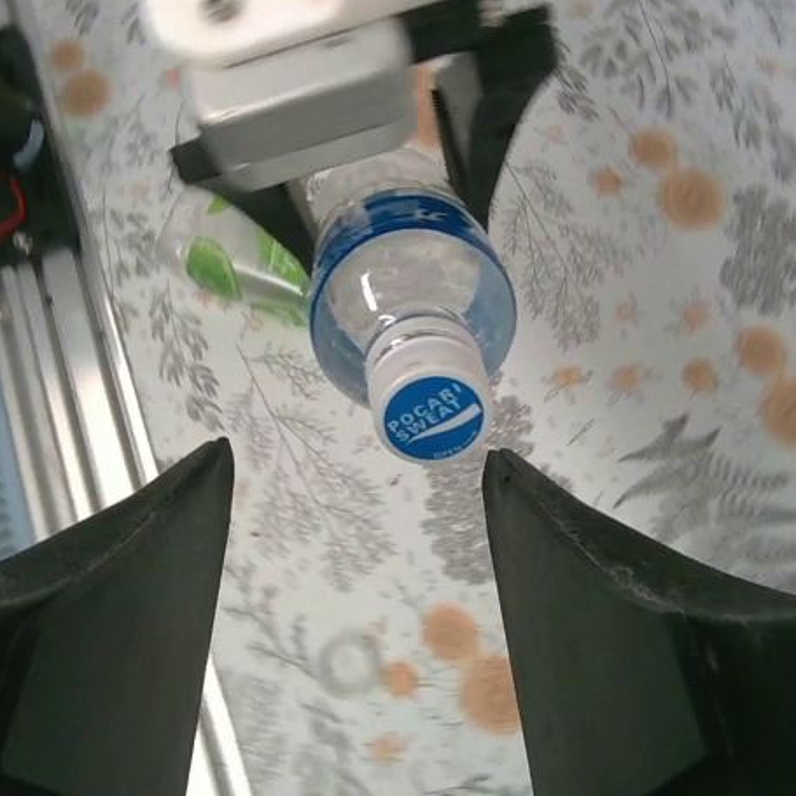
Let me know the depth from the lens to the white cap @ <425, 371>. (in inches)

6.4 inches

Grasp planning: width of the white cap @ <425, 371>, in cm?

2.9 centimeters

